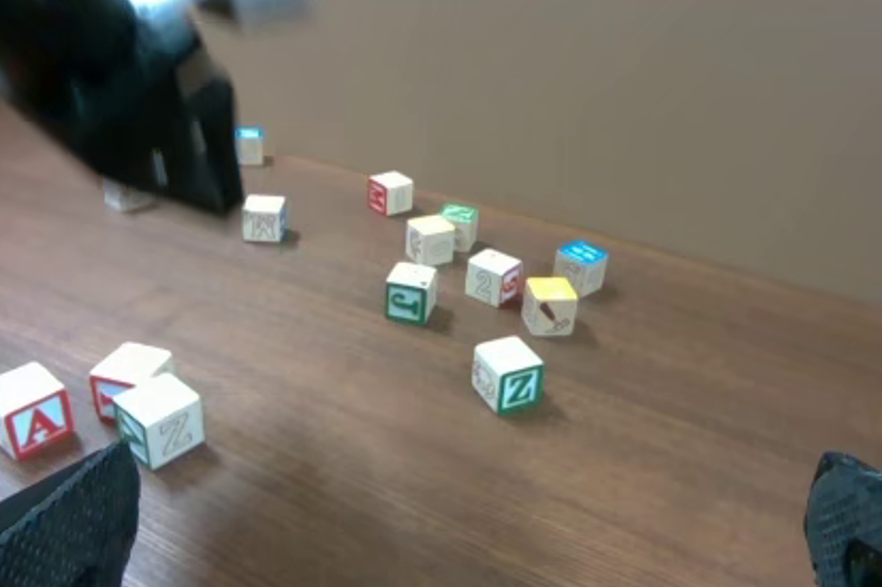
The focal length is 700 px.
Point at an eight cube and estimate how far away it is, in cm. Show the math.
Pixel: (507, 368)
Edge pixels: (508, 338), (508, 413)
Span in pixels = 413 - 338 = 75 px
Real span ≈ 4.3 cm
Distance from the camera = focal length * real span / span in pixels = 700 * 4.3 / 75 = 40.1 cm
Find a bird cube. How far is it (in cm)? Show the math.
Pixel: (22, 395)
Edge pixels: (9, 373), (42, 447)
Span in pixels = sqrt((42 - 9)^2 + (447 - 373)^2) = 81 px
Real span ≈ 4.0 cm
Distance from the camera = focal length * real span / span in pixels = 700 * 4.0 / 81 = 34.6 cm
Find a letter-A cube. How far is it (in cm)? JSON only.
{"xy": [135, 361], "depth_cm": 36.1}
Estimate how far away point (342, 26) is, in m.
0.703
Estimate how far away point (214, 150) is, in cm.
31.3
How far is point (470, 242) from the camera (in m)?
0.589
